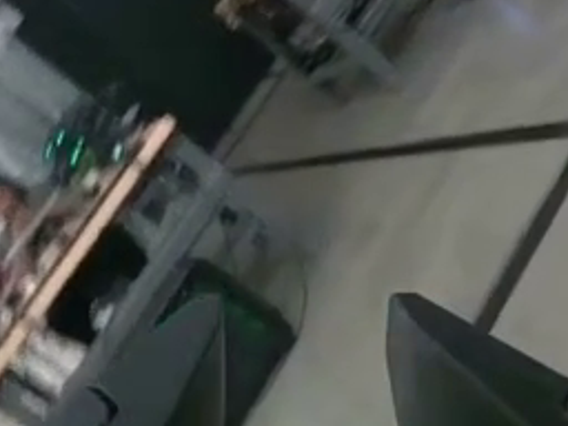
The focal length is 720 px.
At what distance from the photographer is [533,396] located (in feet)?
0.241

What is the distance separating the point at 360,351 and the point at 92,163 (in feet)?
4.678

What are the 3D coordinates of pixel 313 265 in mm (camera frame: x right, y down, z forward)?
(112, 203, 2814)

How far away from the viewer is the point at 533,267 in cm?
181.5

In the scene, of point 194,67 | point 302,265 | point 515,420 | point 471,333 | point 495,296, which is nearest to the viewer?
point 515,420

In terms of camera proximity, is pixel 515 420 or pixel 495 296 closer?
pixel 515 420

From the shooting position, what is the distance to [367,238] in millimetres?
2597

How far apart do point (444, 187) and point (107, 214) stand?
1.197 metres

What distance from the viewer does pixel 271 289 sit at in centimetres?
298.1

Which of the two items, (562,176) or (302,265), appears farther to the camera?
(302,265)

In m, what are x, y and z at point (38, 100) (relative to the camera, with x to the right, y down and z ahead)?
(-1.280, -0.583, 3.670)

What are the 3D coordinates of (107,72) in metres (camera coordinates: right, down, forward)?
(-0.945, -0.751, 3.783)

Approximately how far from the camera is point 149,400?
0.071m

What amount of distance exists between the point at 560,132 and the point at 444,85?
0.848 metres

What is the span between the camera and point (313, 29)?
137.00 inches

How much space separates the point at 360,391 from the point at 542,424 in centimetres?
204.9

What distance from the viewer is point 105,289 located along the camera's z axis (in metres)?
2.897

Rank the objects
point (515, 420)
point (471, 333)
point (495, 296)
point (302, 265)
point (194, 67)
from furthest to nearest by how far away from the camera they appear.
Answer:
point (194, 67) → point (302, 265) → point (495, 296) → point (471, 333) → point (515, 420)

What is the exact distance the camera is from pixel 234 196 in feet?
9.719

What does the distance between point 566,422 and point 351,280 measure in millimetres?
2448

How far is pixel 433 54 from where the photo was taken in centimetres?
317.0

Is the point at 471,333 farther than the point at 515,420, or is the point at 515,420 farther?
the point at 471,333

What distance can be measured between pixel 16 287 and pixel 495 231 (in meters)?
1.955
